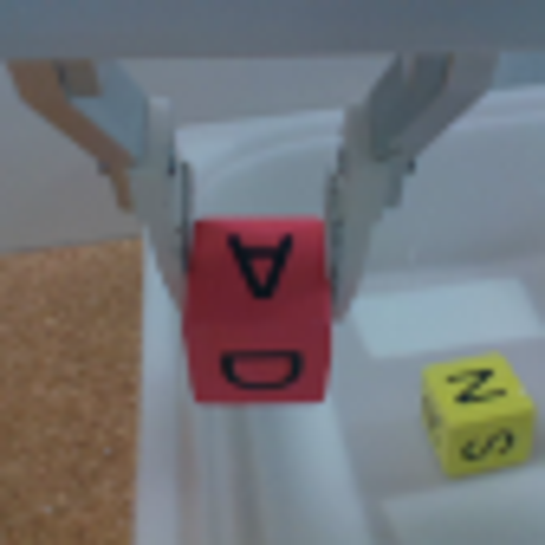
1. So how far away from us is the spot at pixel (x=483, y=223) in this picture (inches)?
15.2 in or so.
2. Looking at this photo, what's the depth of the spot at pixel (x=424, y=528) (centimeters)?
27.1 cm from the camera.
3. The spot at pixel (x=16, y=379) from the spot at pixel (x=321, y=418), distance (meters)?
That's roughly 0.154 m.
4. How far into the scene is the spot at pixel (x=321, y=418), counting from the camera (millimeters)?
Approximately 317 mm.
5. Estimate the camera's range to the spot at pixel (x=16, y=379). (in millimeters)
It's about 345 mm away.
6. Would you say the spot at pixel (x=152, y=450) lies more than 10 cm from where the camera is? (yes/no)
yes
